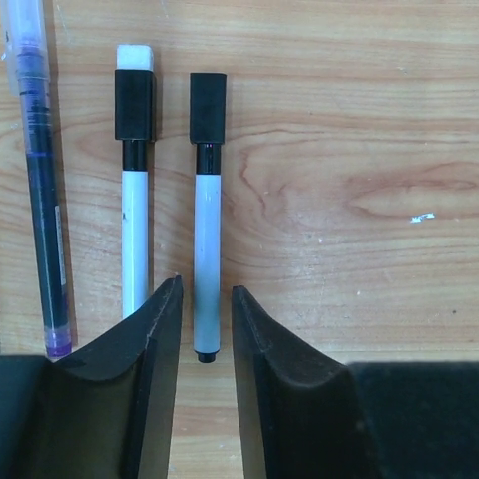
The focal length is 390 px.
Question: How much further along its pointing direction must the tool tip go to reach the level of the white-tipped cap at (133, 57) in cm? Round it. Answer in a sentence.
Answer: Looking down the gripper's axis, the fingertips are behind the white-tipped cap at (133, 57) by 5 cm.

Question: What's the along-axis gap between the gripper tips and the blocky black cap at (208, 87) in cm? Round it. Answer in a sentence.
Answer: Along where the gripper points, the separation between its tips and the blocky black cap at (208, 87) is 4 cm.

Question: Need to know: does aligning with the white-tipped cap at (133, 57) require a leftward move of the jaws?
Answer: Yes.

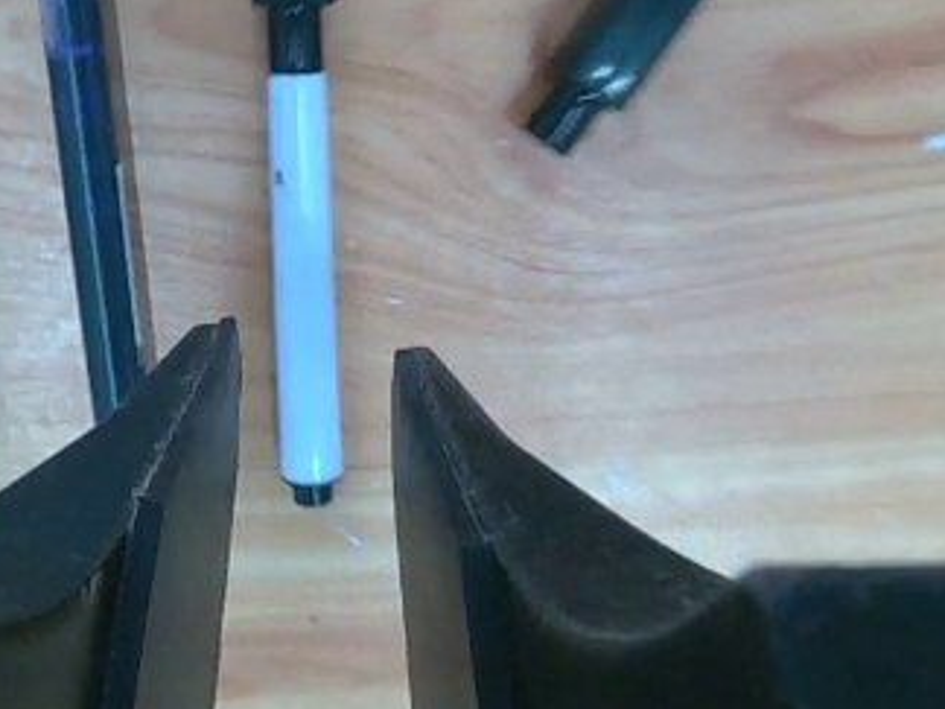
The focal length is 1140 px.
Question: How much further along its pointing direction must the tool tip go to reach the level of the white pen barrel at (301, 97) in cm? Round it. Answer in a sentence.
Answer: Looking down the gripper's axis, the fingertips are behind the white pen barrel at (301, 97) by 5 cm.

Question: What's the along-axis gap between the gripper tips and the small black pen cap at (643, 4) in cm? Round it. Answer in a sentence.
Answer: Along where the gripper points, the separation between its tips and the small black pen cap at (643, 4) is 5 cm.

Question: Need to know: does aligning with the small black pen cap at (643, 4) require a leftward move of the jaws?
Answer: No.

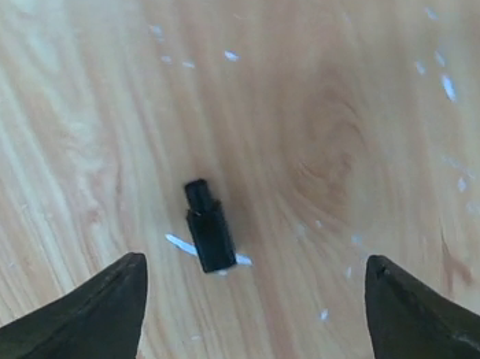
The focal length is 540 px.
Question: How much further along its pointing direction must the tool tip go to reach the level of the small black stubby pen cap at (210, 232) in cm? Round it. Answer in a sentence.
Answer: Looking down the gripper's axis, the fingertips are behind the small black stubby pen cap at (210, 232) by 3 cm.

Question: Need to know: does aligning with the small black stubby pen cap at (210, 232) require a leftward move of the jaws?
Answer: Yes.

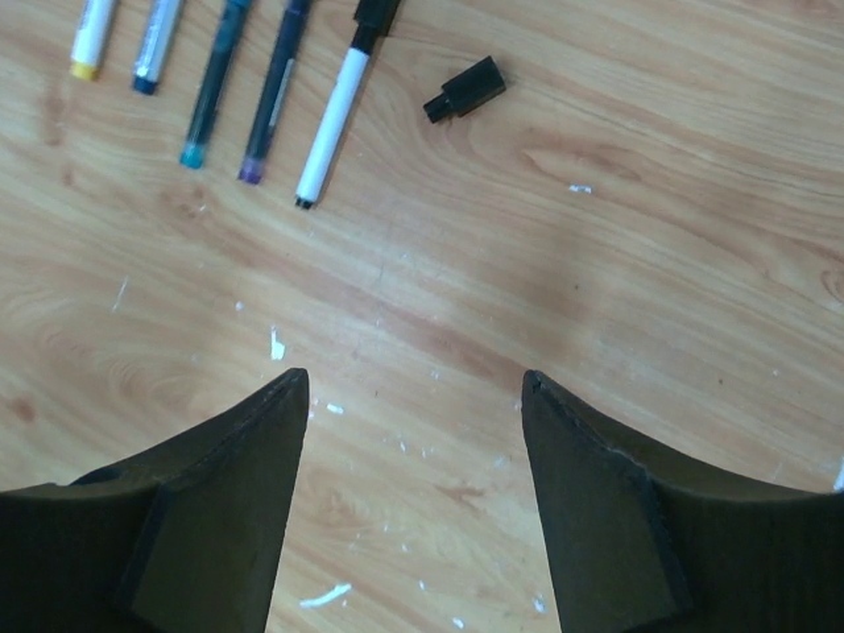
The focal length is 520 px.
Question: How much further along its pointing direction must the tool tip go to reach the level of the tiny black cylindrical pen cap at (476, 85) in cm? Round it. Answer in a sentence.
Answer: Looking down the gripper's axis, the fingertips are behind the tiny black cylindrical pen cap at (476, 85) by 12 cm.

Question: Need to know: does aligning with the slim white plastic marker pen at (376, 25) require a leftward move of the jaws?
Answer: Yes.

